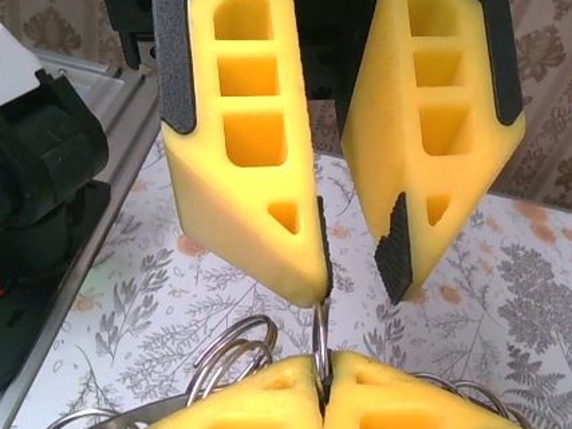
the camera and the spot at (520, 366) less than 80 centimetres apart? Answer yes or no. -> yes
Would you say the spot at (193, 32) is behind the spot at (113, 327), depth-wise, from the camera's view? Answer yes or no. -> no
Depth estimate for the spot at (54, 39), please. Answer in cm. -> 63.4 centimetres
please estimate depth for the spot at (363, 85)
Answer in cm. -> 12.3 centimetres
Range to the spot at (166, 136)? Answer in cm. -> 9.0 centimetres
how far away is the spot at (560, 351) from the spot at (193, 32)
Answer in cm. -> 48.5 centimetres
